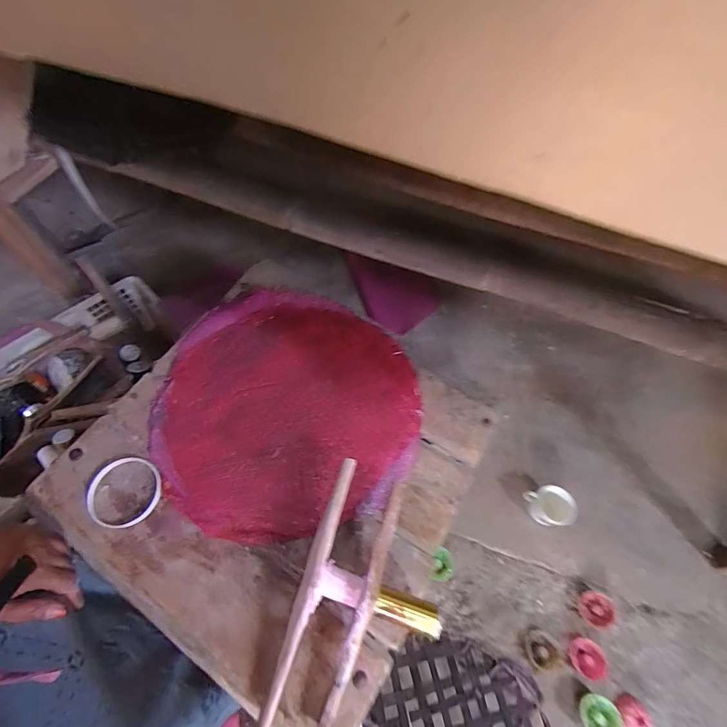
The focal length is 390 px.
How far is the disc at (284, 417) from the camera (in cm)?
59.5
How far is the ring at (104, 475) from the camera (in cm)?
52.3
